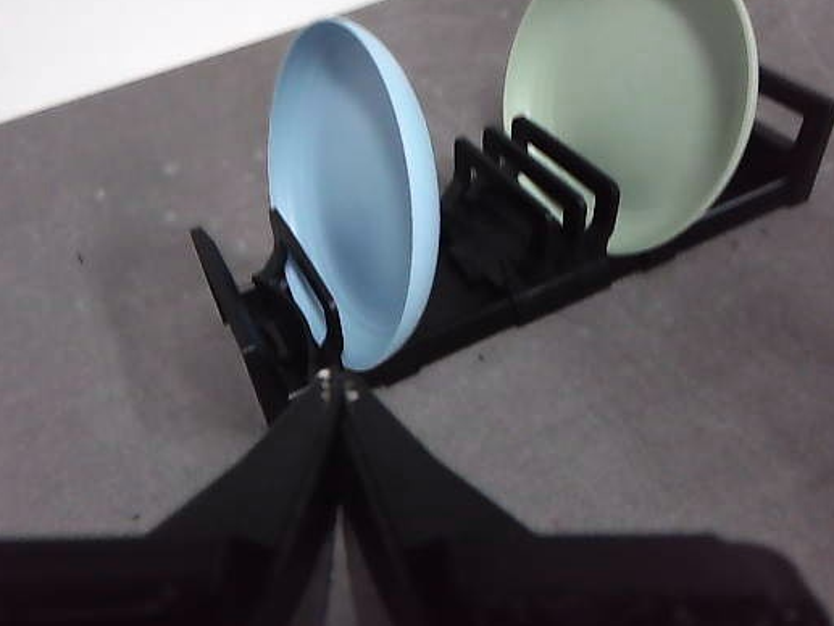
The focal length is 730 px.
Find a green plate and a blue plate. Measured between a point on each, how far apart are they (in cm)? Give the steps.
Green plate: at (633, 60), depth ~ 48.2 cm
Blue plate: at (352, 175), depth ~ 44.3 cm
Difference across the image ~ 20.0 cm
Depth difference = 48.2 - 44.3 = 3.9 cm
Distance = sqrt(difference across the image**2 + depth difference**2) = sqrt(20.0**2 + 3.9**2) = 20.4 cm
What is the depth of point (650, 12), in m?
0.468
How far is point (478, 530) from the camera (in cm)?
7.8
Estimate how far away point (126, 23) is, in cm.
76.4
